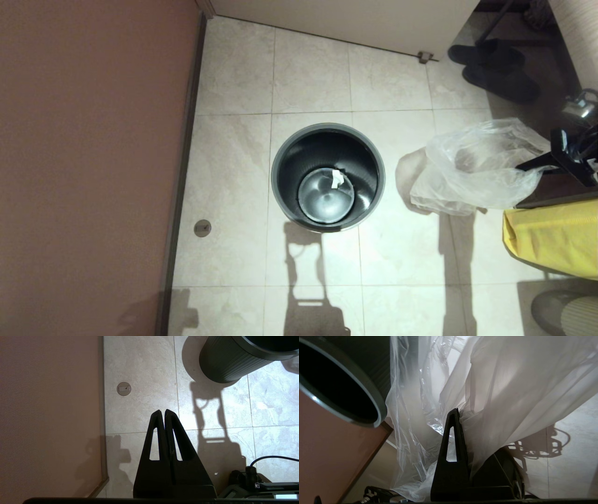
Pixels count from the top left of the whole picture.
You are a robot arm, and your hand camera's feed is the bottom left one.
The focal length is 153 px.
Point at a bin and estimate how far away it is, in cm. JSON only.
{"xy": [224, 361], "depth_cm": 48.8}
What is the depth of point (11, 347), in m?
0.22
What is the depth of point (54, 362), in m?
0.31
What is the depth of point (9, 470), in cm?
21.1
